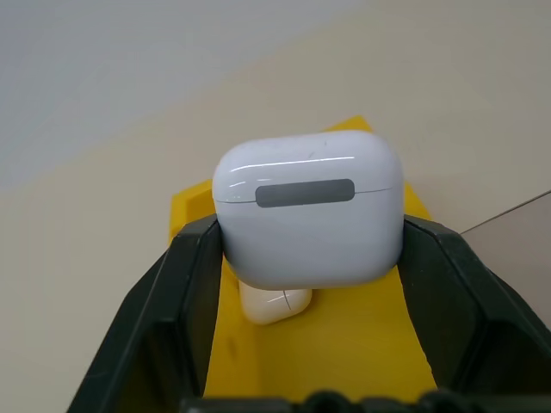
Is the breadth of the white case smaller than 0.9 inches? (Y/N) N
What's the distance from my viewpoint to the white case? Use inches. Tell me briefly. From the viewpoint of this photo, the white case is 3.3 inches away.
